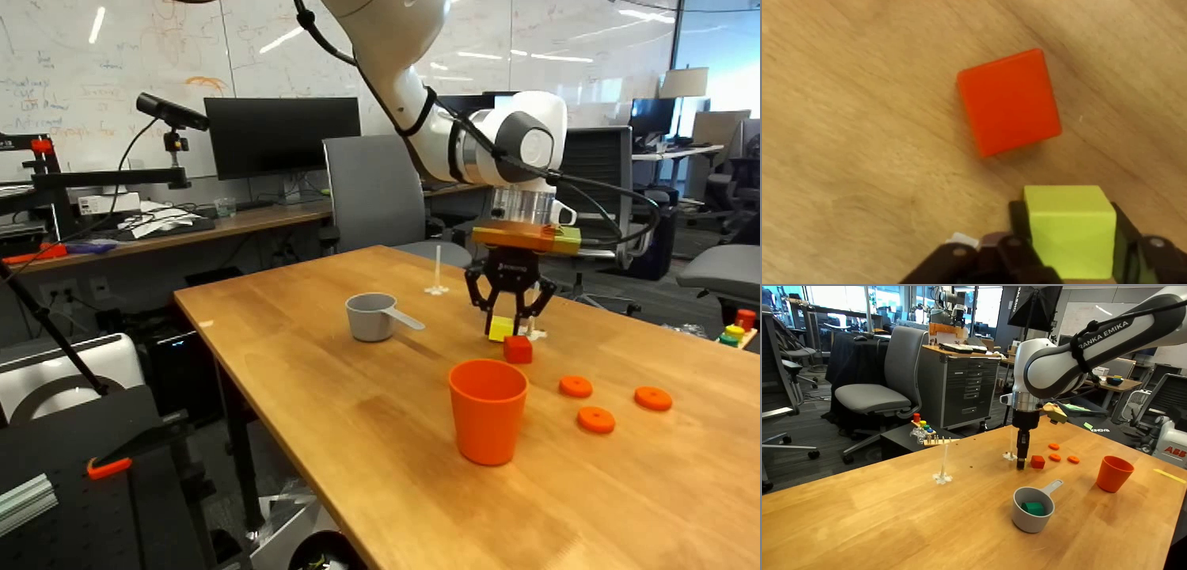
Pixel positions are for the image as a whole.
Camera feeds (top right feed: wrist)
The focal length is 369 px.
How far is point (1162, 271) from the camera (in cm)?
10.3
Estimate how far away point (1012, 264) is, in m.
0.110
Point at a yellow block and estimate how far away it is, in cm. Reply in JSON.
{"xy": [1073, 246], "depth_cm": 14.8}
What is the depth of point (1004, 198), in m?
0.172
